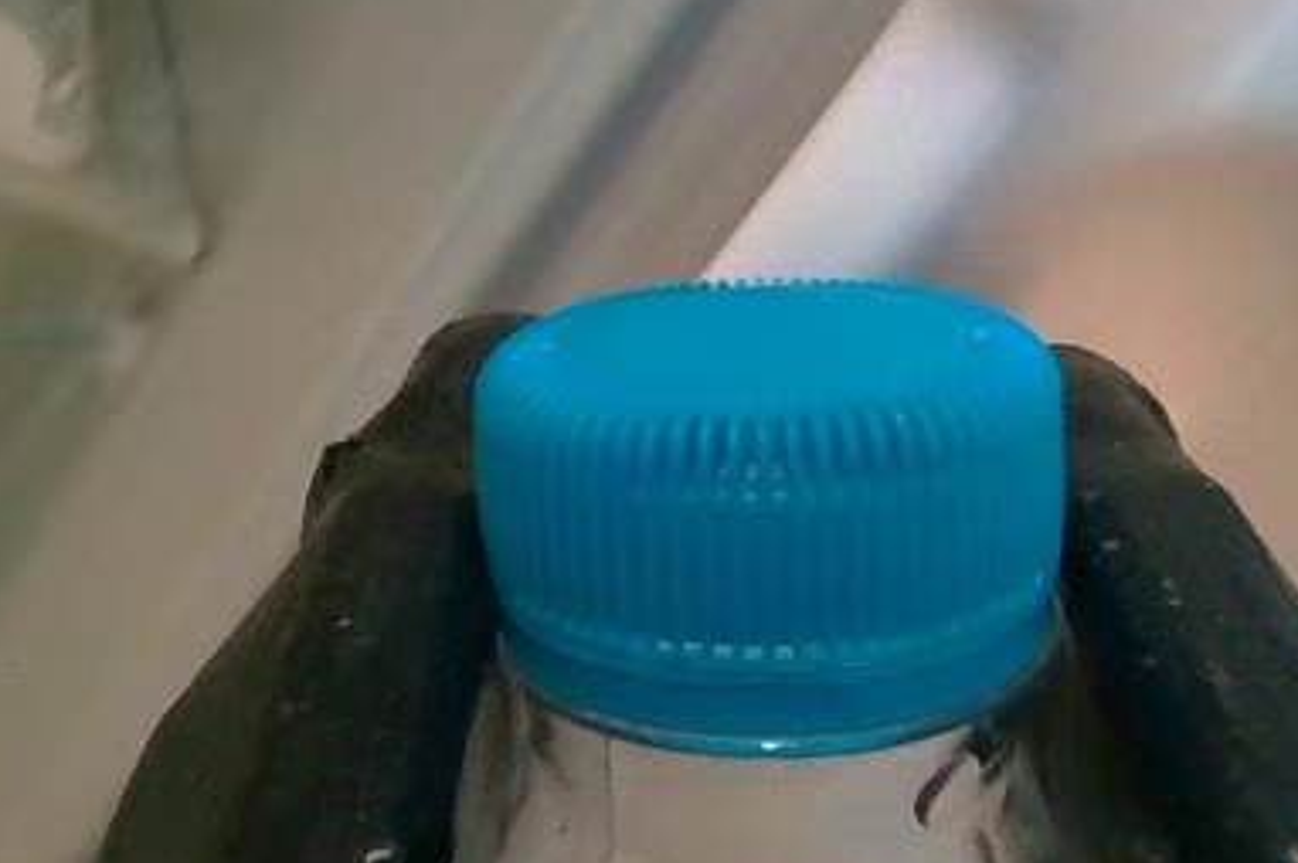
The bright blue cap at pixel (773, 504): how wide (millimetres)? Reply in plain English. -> The width of the bright blue cap at pixel (773, 504) is 29 millimetres.
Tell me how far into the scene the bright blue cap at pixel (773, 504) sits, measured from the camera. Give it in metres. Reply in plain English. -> Relative to the camera, the bright blue cap at pixel (773, 504) sits at a depth of 0.062 metres.
